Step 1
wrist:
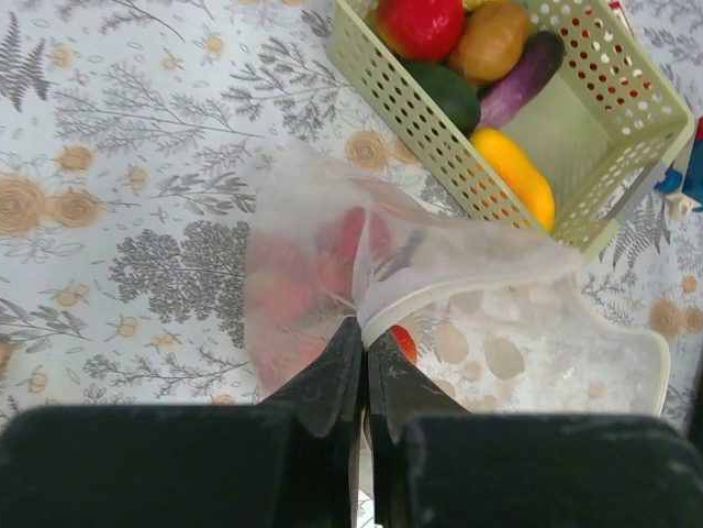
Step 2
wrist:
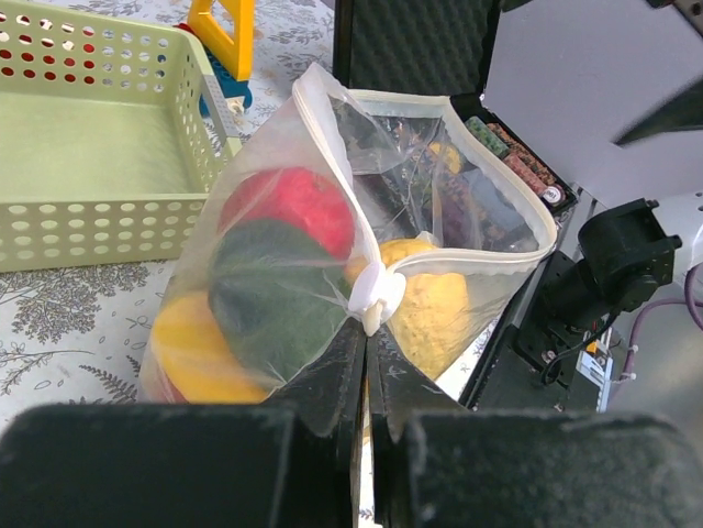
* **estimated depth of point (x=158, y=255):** 378 millimetres.
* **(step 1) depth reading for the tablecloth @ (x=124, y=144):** 380 millimetres.
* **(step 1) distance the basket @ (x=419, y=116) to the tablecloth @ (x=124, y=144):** 236 millimetres.
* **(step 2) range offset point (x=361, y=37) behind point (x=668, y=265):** 96 millimetres.
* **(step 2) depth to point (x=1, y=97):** 418 millimetres.
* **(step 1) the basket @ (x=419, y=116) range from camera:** 387 millimetres.
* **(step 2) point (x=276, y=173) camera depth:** 192 millimetres.
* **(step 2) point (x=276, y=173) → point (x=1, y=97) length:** 369 millimetres.
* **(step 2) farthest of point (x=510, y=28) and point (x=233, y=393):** Point (x=510, y=28).
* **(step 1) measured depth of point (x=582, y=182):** 480 millimetres.
